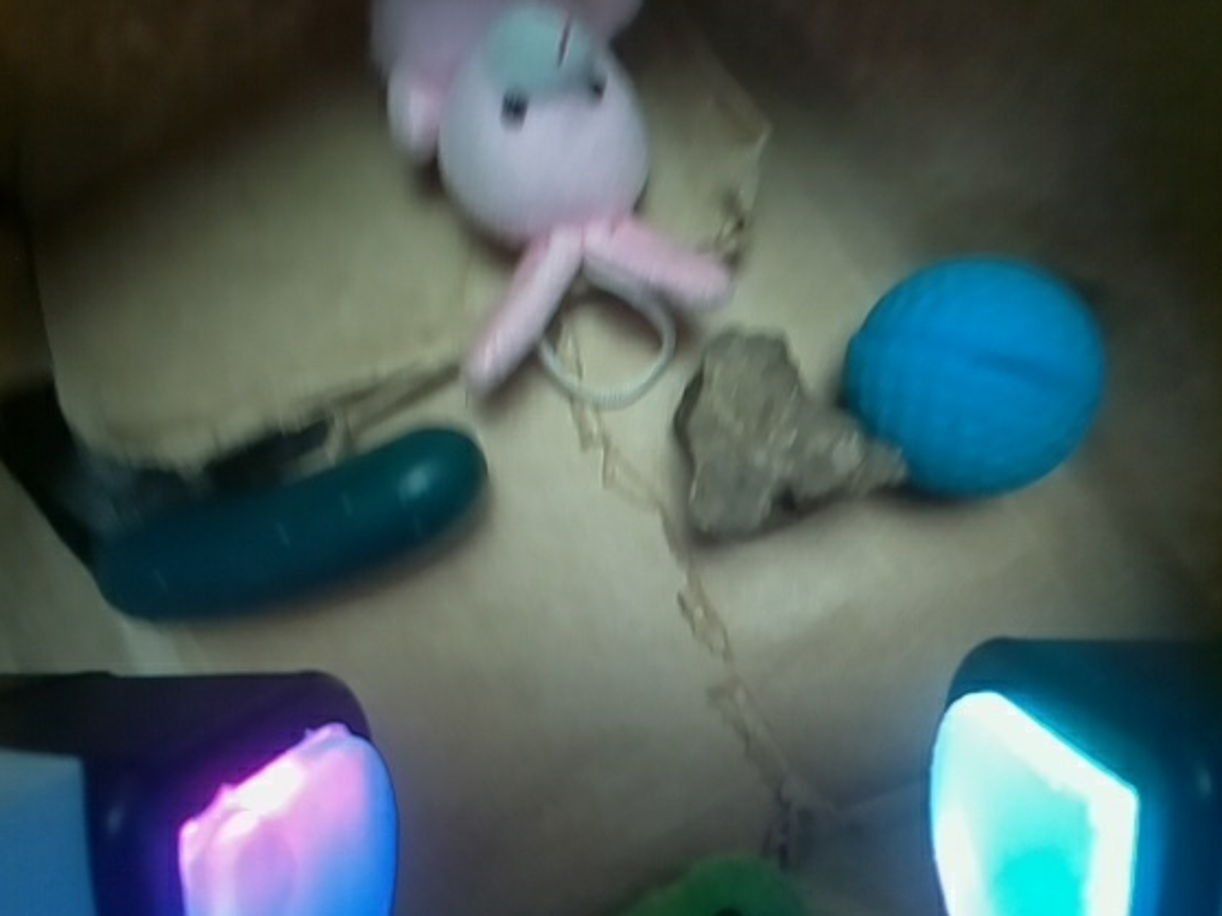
In this image, the depth of the blue ball is roughly 4.2 inches.
Edge to edge, the blue ball spans 1.4 inches.
